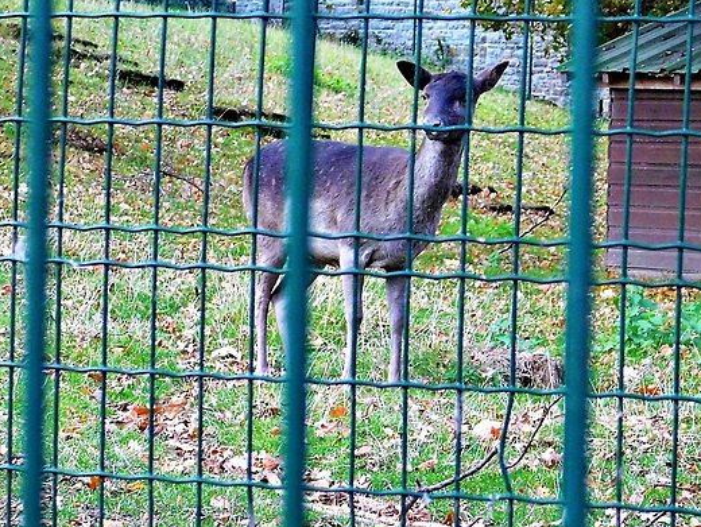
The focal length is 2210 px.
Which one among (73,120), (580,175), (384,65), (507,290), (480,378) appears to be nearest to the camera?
(580,175)

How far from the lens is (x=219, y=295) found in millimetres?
15893

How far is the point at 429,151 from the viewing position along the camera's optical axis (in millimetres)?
14599

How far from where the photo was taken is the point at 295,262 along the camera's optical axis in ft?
9.51

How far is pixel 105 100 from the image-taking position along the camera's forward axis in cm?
2867

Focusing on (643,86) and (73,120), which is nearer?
(73,120)

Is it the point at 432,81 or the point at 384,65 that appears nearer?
the point at 432,81

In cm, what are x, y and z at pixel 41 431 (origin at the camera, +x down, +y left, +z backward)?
(25, 45, -322)

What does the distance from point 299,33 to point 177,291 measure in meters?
13.9

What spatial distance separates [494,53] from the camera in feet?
157

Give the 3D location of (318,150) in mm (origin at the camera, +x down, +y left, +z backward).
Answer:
(-794, 222, -15506)

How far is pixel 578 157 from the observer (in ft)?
9.22

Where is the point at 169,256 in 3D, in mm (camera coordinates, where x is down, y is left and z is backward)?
(-59, 1586, -19346)

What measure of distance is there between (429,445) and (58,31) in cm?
2020

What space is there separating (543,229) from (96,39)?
34.2 feet

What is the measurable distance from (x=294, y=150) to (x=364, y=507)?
7.18 m

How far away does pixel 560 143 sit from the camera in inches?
1450

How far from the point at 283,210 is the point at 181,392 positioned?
2.15 metres

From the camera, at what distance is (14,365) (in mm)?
6326

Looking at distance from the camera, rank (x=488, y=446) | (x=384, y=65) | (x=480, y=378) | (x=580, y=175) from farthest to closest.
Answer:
(x=384, y=65)
(x=480, y=378)
(x=488, y=446)
(x=580, y=175)

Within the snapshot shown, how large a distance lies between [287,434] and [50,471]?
3280 millimetres

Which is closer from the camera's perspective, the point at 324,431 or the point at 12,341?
the point at 12,341

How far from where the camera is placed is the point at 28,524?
10.6 feet
